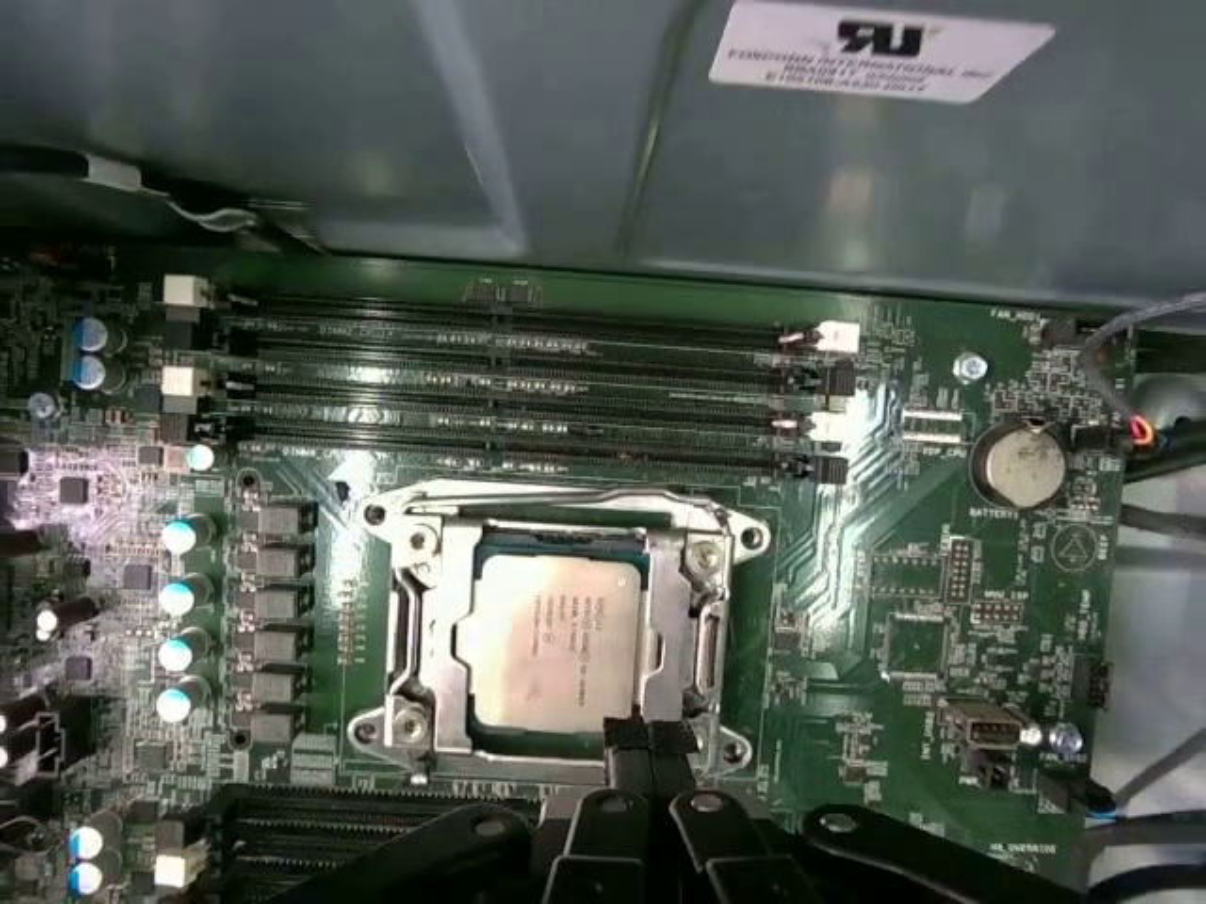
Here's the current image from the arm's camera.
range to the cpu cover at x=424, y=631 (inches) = 7.1
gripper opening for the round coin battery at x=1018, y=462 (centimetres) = 2.3
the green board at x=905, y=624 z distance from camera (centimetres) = 19.1
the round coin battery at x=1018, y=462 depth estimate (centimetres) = 18.3
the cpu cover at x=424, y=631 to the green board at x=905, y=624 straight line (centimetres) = 12.2
